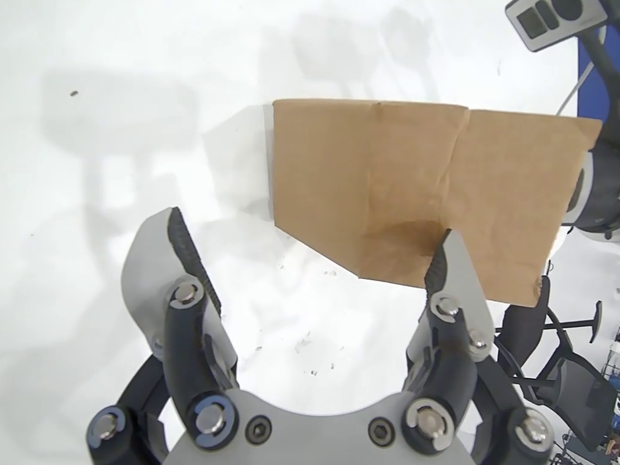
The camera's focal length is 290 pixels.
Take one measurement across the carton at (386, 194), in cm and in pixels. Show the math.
True span ≈ 14.8 cm
Edge pixels: (272, 182), (564, 213)
Apparent span = √((564 - 272)² + (213 - 182)²) = 294 px
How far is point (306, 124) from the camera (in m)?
0.152
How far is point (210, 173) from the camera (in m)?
0.174
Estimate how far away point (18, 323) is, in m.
0.130
